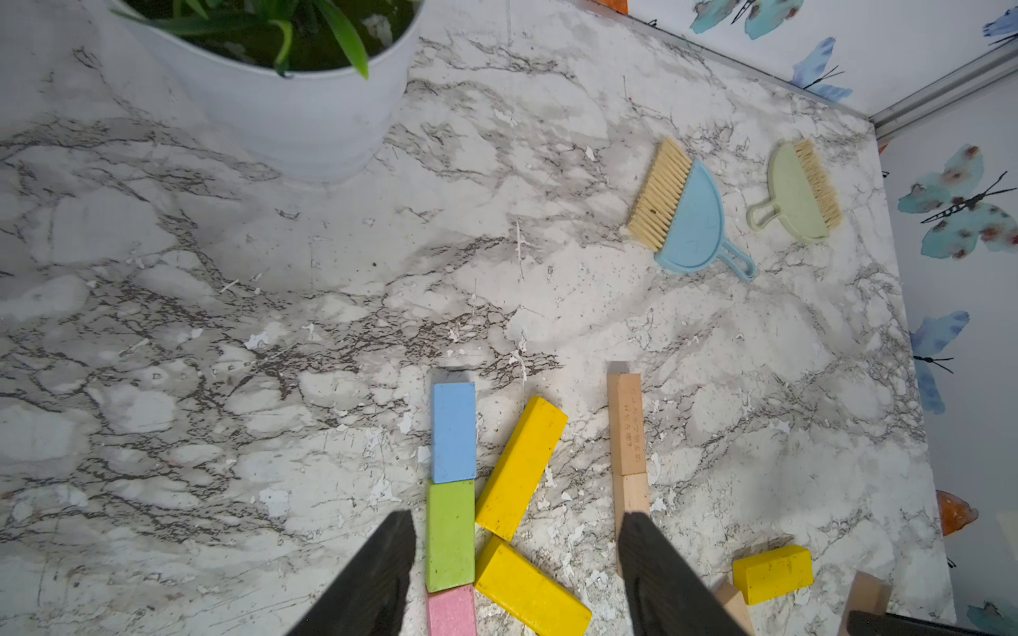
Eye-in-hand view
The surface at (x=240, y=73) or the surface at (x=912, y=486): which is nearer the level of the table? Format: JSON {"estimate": "surface at (x=912, y=486)"}
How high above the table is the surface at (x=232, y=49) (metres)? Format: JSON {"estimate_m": 0.114}
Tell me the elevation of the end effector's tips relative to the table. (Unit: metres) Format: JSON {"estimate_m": 0.163}
